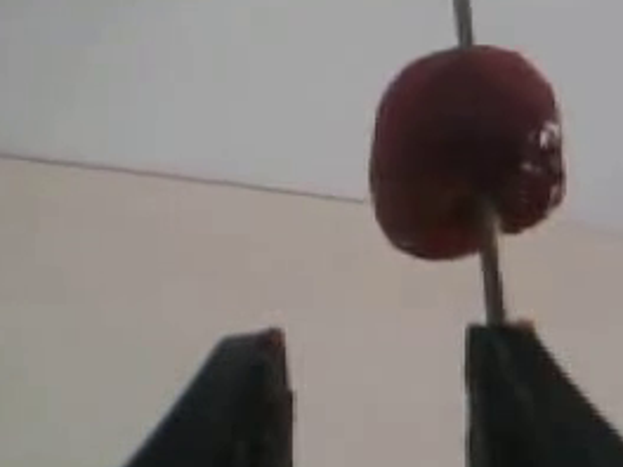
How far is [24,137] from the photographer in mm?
377

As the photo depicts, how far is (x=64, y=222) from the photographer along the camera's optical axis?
1.263 feet

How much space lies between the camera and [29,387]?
1.136 feet

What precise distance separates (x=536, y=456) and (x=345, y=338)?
341mm

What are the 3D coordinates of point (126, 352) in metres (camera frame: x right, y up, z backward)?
(-0.057, -0.036, -0.372)

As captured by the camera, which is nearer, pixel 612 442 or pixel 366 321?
pixel 612 442

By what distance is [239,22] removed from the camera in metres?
0.345

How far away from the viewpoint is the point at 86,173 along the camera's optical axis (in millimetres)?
402

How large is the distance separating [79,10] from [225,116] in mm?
81

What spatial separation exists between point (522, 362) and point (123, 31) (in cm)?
25.2

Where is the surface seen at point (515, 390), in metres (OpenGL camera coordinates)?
(0.017, -0.013, -0.101)

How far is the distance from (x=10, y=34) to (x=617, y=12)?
0.199 metres

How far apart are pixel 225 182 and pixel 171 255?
0.045 meters

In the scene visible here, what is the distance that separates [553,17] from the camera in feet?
1.250

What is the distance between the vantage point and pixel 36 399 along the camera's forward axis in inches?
13.59

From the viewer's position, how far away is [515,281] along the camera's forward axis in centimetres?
50.7

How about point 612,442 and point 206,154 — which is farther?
point 206,154

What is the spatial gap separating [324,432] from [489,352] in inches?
11.70

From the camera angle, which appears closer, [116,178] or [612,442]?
[612,442]

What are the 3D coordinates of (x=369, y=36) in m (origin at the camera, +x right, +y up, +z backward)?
(0.018, 0.063, -0.367)

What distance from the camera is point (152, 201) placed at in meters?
0.413
